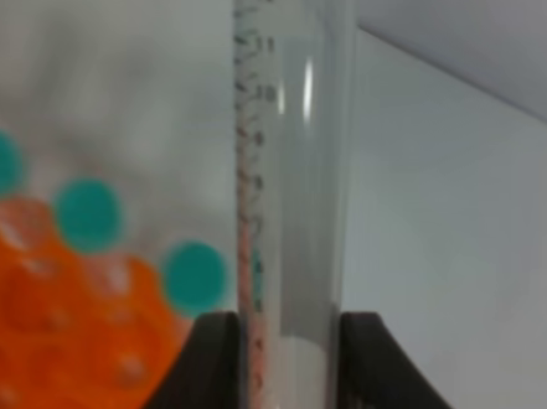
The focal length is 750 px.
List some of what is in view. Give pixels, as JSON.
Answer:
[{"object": "tube", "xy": [289, 161]}]

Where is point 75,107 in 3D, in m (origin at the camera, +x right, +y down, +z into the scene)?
(-0.088, -0.043, 0.333)

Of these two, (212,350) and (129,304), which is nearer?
(212,350)

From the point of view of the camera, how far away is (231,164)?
1.066 ft

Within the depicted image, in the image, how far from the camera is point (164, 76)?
13.41 inches

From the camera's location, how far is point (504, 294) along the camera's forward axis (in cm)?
31.3

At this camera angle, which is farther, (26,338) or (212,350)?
(26,338)

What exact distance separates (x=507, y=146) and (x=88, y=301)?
0.626 feet

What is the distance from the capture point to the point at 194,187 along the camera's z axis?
31.9 cm

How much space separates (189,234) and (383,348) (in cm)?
21.6

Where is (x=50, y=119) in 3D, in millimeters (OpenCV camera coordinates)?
(-98, -37, 329)

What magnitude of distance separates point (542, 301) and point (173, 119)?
0.567 ft

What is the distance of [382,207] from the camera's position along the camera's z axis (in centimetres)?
32.0

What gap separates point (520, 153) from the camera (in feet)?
1.102

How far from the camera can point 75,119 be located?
0.330 meters

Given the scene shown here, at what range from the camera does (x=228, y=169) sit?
1.057ft

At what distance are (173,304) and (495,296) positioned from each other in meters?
0.131
